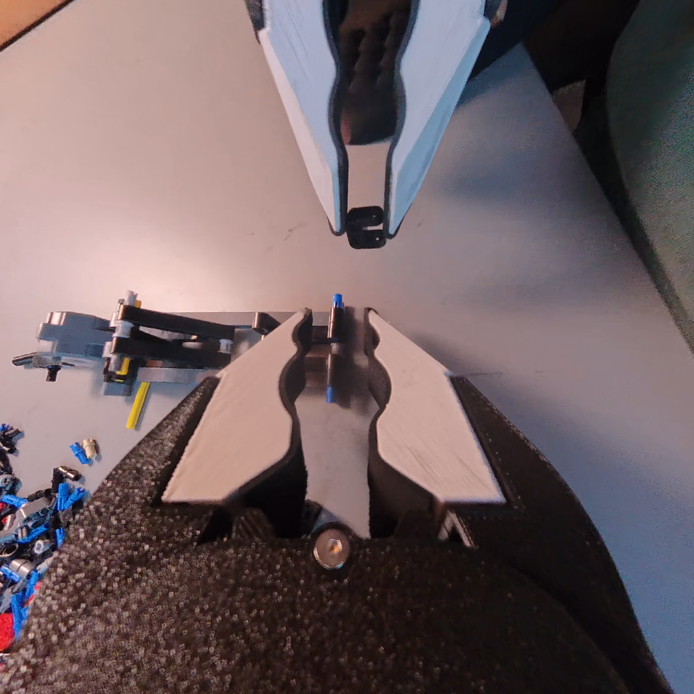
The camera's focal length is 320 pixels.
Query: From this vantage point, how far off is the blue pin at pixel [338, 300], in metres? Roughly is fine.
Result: 0.17
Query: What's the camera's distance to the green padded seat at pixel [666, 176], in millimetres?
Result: 116
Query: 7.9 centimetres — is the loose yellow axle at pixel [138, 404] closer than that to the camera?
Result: no
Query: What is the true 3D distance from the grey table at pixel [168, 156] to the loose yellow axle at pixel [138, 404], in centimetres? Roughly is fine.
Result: 20
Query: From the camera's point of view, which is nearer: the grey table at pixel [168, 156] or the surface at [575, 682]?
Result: surface at [575, 682]
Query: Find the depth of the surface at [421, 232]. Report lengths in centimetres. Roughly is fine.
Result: 17
